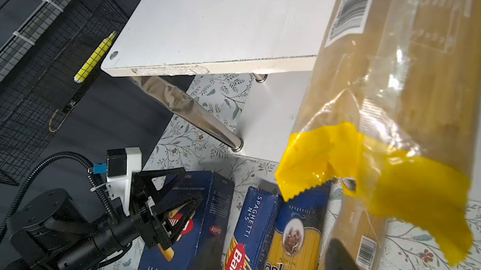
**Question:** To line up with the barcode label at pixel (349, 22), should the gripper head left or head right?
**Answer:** right

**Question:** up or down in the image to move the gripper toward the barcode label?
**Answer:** up

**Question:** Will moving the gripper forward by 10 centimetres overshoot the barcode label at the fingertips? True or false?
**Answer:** true

